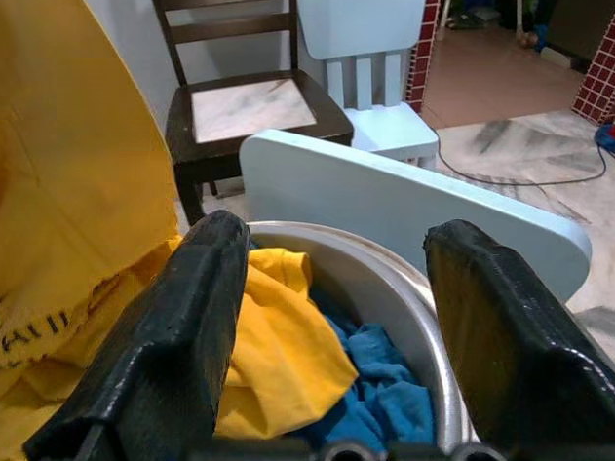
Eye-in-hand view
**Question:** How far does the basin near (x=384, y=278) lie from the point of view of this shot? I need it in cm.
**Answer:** 35.6 cm

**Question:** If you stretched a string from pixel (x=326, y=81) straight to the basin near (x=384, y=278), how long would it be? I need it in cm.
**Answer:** 94.7 cm

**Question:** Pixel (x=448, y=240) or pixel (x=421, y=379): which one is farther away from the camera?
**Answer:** Pixel (x=421, y=379)

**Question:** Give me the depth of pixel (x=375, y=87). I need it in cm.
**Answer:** 120.8 cm

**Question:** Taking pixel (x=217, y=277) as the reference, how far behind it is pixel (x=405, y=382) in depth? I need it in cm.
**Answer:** 23.5 cm

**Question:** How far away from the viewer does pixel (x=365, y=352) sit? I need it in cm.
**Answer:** 35.3 cm

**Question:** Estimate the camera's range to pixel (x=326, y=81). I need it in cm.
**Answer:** 116.9 cm

